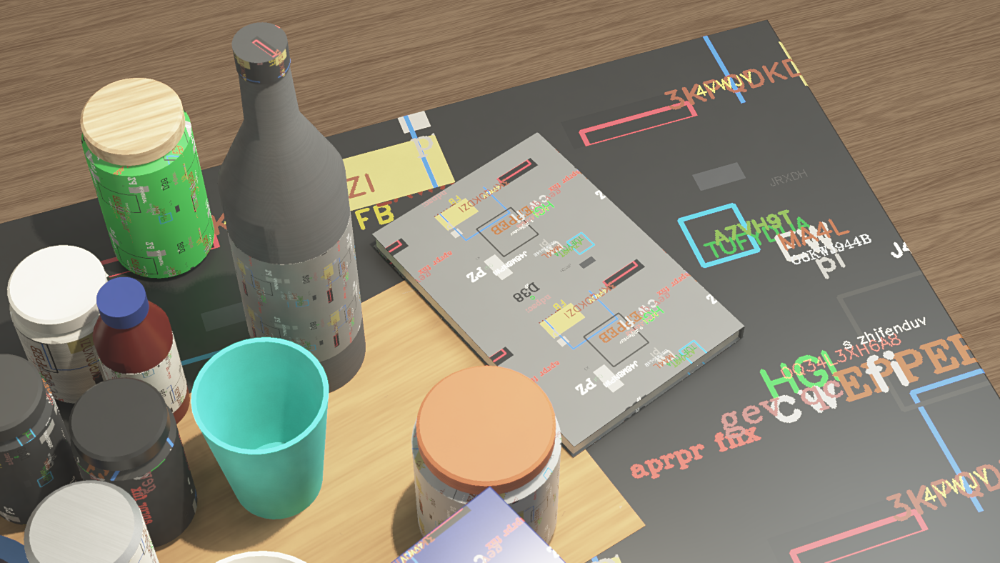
(1) how wide the jar at x=136, y=452 is? Report lengths in metres. Roughly is fine. Answer in JSON.
Solution: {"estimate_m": 0.06}
(2) Find the true width of the cup. Report lengths in metres. Roughly is fine. Answer in JSON.
Solution: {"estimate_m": 0.08}
(3) Estimate depth: the jar at x=136, y=452. Report lengths in metres. Roughly is fine. Answer in JSON.
Solution: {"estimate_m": 1.00}
